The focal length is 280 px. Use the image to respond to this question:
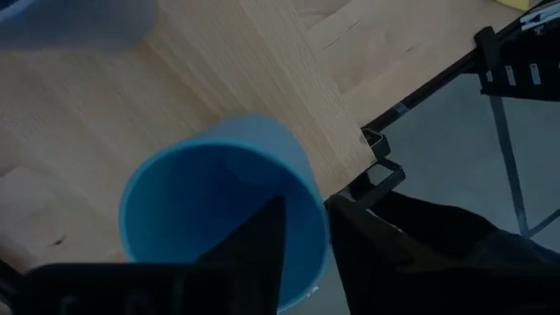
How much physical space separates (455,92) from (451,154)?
1.113 ft

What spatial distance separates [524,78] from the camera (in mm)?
578

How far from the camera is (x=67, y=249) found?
1.115 feet

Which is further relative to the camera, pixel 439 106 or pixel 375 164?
pixel 439 106

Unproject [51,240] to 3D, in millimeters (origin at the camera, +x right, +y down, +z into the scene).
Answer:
(-272, 94, 331)

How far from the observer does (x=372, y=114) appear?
0.405 metres

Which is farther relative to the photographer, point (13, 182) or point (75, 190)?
point (13, 182)

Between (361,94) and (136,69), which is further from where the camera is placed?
(361,94)

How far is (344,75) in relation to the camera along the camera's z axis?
0.376 meters

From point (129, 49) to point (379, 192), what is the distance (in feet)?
0.657

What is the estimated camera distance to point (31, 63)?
16.1 centimetres

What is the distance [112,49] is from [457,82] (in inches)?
63.62

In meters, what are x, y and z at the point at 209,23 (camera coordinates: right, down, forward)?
(-0.046, -0.088, 0.181)

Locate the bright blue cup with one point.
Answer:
(222,210)

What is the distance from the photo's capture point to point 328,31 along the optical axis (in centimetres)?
35.2

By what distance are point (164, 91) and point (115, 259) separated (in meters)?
0.281

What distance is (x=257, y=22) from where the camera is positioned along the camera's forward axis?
18.9 centimetres

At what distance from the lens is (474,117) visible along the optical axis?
151.2cm
